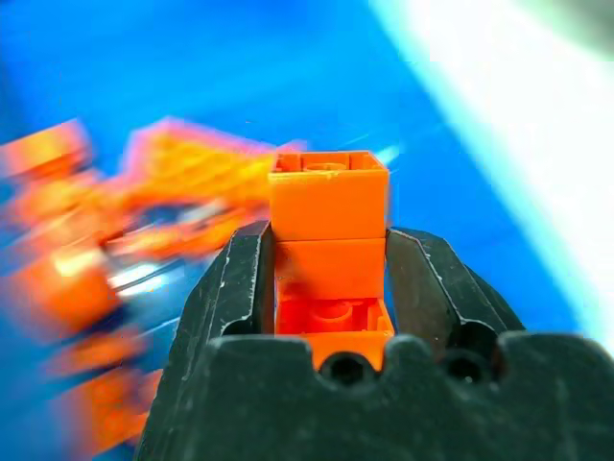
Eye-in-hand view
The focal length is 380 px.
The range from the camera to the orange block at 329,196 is 0.103 m.
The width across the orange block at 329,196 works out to 0.032 m.
